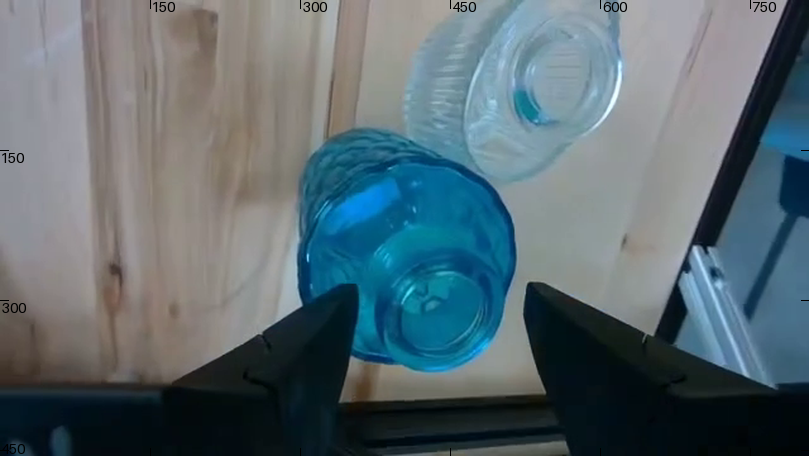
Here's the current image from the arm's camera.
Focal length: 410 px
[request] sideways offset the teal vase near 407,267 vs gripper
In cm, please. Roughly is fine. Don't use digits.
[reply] Left: one centimetre
